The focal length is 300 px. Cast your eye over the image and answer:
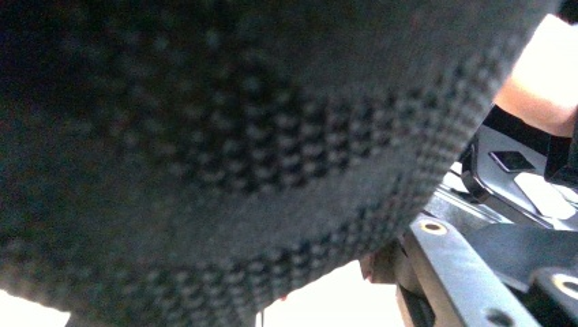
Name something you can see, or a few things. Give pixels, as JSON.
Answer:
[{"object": "mesh", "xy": [237, 149]}]

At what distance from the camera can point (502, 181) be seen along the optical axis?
685 mm

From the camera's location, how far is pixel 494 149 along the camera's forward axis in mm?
781

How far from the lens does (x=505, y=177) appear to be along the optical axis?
69.9 centimetres

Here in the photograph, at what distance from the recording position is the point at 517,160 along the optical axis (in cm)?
76.7

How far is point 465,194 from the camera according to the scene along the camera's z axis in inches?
27.96

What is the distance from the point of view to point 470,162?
2.391ft

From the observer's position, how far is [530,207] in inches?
25.39

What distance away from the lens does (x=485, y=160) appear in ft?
2.405
